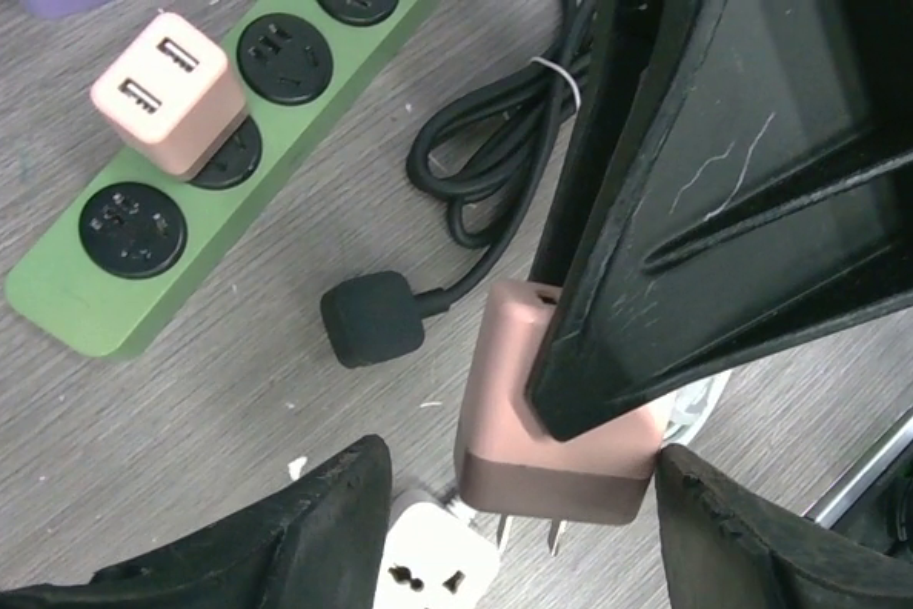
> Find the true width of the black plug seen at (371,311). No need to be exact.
0.04 m.
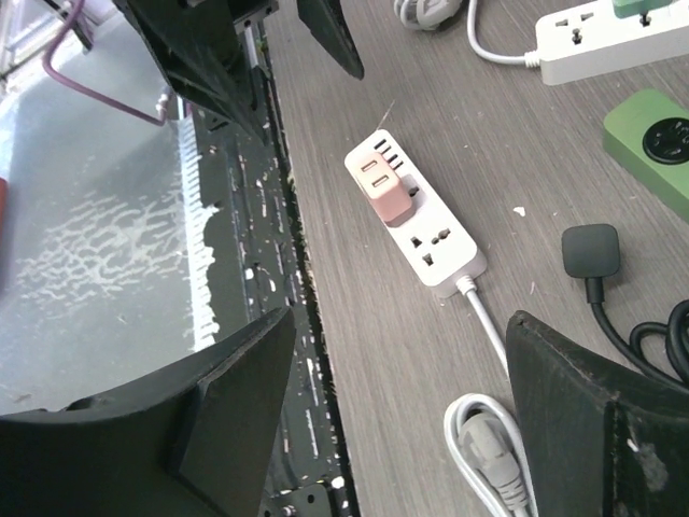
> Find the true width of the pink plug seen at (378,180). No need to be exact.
0.03 m.
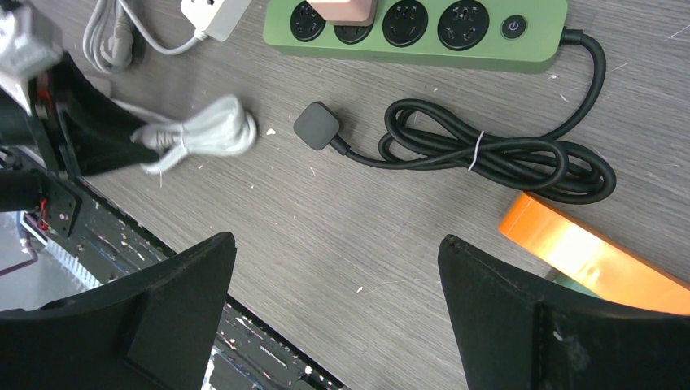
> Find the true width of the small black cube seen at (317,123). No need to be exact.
0.03 m.
